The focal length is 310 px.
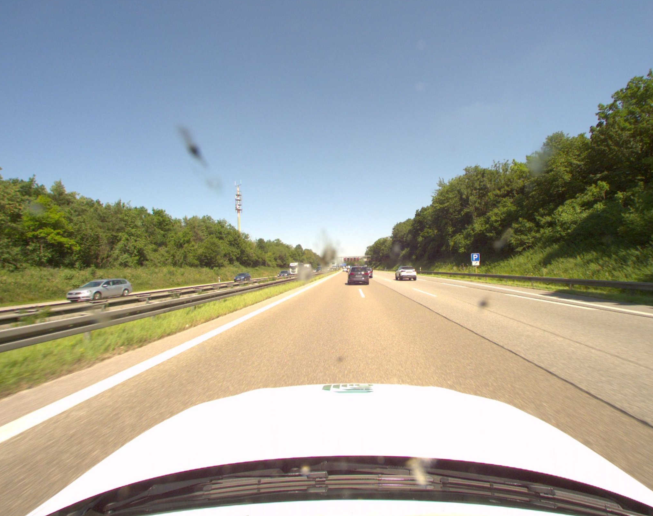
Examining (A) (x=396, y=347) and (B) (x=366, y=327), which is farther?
(B) (x=366, y=327)

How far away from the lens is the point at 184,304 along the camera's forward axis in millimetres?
8992

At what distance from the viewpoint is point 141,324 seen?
7381 millimetres

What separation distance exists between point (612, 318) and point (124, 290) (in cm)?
2884

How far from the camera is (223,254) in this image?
258 ft

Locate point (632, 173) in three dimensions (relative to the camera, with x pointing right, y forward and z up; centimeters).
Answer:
(2739, 2662, 745)

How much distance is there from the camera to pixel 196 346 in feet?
20.3

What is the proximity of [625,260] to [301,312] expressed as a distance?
20.8 m

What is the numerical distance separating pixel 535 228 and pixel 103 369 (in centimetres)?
3858

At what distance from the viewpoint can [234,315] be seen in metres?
10.4

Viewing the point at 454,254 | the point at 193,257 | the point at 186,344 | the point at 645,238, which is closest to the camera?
the point at 186,344

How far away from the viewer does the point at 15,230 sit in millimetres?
31986

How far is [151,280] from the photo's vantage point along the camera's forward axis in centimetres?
4504

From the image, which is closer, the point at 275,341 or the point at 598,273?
the point at 275,341

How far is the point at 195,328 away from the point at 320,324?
3.14m

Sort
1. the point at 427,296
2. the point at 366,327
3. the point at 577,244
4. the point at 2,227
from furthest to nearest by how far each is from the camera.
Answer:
the point at 2,227
the point at 577,244
the point at 427,296
the point at 366,327

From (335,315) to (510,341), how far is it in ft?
16.7

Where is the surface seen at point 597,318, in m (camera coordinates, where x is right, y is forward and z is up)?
(7.69, 8.41, -1.68)

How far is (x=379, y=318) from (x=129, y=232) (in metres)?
50.6

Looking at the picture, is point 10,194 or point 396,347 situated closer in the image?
point 396,347

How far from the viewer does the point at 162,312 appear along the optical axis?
801 cm

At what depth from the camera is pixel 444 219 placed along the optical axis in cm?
5961

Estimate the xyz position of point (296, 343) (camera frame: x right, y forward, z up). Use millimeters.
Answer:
(-585, 6351, -1714)
